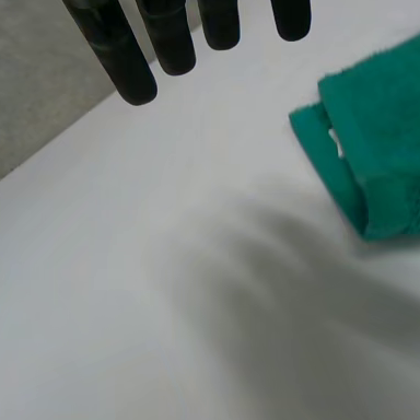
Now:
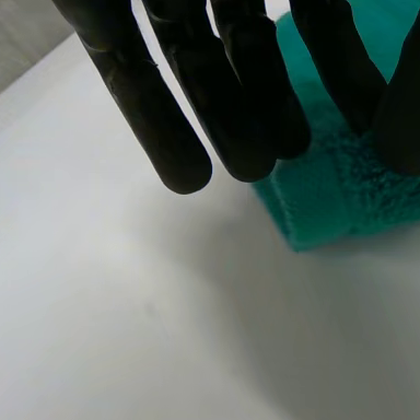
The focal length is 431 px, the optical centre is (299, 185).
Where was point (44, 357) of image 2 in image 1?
[177, 302]
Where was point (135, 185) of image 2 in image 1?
[237, 187]
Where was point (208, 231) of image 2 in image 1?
[297, 225]
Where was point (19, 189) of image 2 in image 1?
[138, 182]
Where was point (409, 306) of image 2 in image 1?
out of view
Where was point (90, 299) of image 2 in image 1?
[208, 266]
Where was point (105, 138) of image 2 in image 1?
[208, 147]
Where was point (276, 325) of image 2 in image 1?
[348, 291]
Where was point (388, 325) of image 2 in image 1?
out of view
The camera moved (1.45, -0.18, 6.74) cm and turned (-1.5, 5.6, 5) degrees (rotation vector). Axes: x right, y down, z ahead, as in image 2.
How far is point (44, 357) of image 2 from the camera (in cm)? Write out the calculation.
Same point in image 1: (177, 302)
Lens distortion: small
Corrected for the turn = (177, 302) rotated by (1.5, -5.6, -5) degrees = (142, 306)
Parallax in x = 142 - 44 = 98 px
Pixels from centre = 142 - 299 = -157 px
Depth = (focal length * move right - pixels from centre * move ahead) / parallax = (431 * 1.45 - (-157) * 6.74) / 98 = (624.95 - (-1058.18)) / 98 = 1683.13 / 98 = 17.2 cm
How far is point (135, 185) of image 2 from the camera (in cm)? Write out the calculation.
Same point in image 1: (237, 187)
Lens distortion: small
Corrected for the turn = (237, 187) rotated by (1.5, -5.6, -5) degrees = (193, 183)
Parallax in x = 193 - 135 = 58 px
Pixels from centre = 193 - 299 = -106 px
Depth = (focal length * move right - pixels from centre * move ahead) / parallax = (431 * 1.45 - (-106) * 6.74) / 58 = (624.95 - (-714.44)) / 58 = 1339.39 / 58 = 23.1 cm
